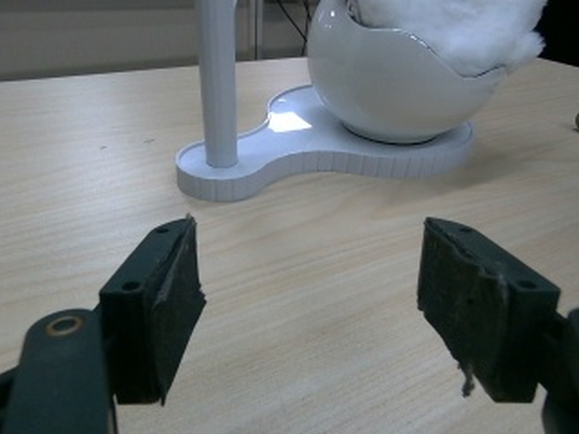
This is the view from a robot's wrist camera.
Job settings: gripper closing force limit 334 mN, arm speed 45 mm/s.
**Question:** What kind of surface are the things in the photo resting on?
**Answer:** They are resting on a light tabletop with a wood-grain look.

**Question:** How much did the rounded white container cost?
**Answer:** I can't tell what it cost, because a photo doesn't show the price.

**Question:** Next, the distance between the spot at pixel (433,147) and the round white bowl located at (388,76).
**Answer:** 74 mm

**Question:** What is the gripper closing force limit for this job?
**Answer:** The gripper closing force limit is 334 mN.

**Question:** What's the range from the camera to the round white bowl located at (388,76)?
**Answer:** 230 mm

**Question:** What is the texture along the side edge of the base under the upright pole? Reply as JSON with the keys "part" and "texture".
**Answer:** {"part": "side edge of the base", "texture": "ridged with vertical grooves"}

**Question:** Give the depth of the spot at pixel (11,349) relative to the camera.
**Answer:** 135 mm

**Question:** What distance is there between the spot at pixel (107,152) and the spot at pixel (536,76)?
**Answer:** 519 mm

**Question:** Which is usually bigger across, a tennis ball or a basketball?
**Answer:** A basketball

